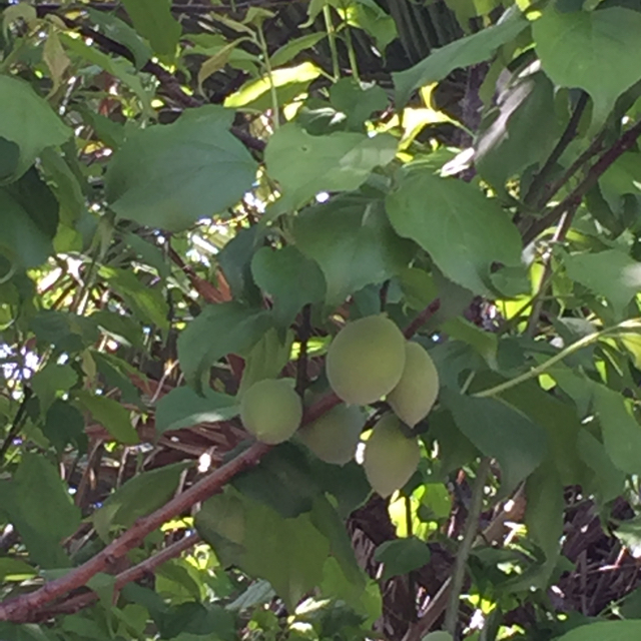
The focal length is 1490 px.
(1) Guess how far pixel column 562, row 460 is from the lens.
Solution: 0.755 meters.
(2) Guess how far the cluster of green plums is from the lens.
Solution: 0.645 meters.
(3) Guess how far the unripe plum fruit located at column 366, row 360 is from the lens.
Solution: 0.647 meters.
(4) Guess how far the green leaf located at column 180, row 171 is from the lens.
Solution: 0.629 meters.
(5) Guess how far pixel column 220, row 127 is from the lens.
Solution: 0.651 meters.
